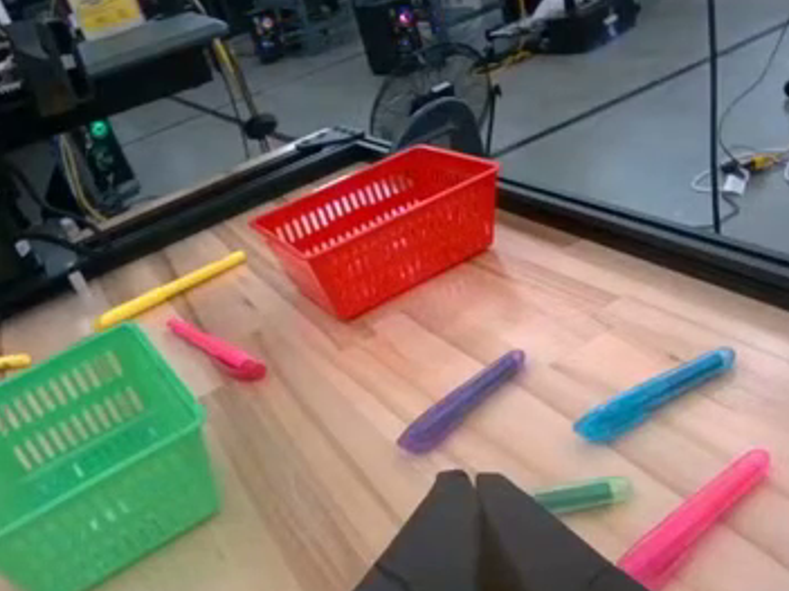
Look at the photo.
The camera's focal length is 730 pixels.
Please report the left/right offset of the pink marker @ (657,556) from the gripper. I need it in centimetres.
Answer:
Estimate: 8 cm to the right.
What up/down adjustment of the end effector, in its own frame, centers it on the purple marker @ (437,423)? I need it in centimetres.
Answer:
Move 9 cm down.
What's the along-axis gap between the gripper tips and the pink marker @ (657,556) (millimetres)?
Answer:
Roughly 126 mm ahead of the tips.
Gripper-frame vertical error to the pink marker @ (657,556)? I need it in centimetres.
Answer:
You'd move 9 cm down.
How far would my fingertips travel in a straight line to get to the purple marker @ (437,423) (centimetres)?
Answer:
Around 25 cm to the purple marker @ (437,423).
